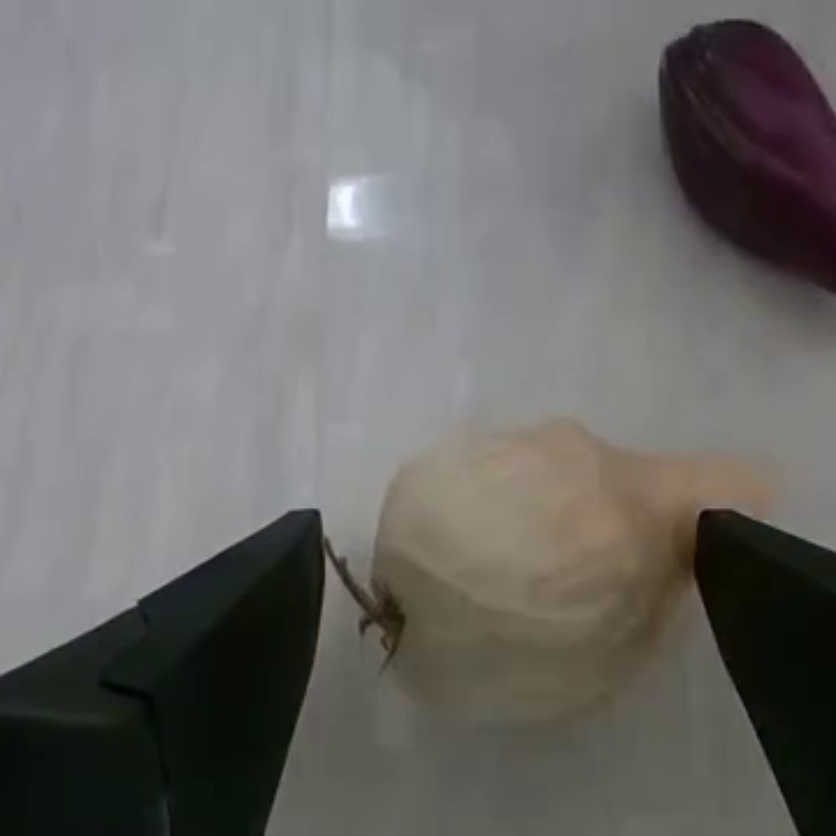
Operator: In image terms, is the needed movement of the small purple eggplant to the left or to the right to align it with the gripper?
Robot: left
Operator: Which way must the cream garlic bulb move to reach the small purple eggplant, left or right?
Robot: right
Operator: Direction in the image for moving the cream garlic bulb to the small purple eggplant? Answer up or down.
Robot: up
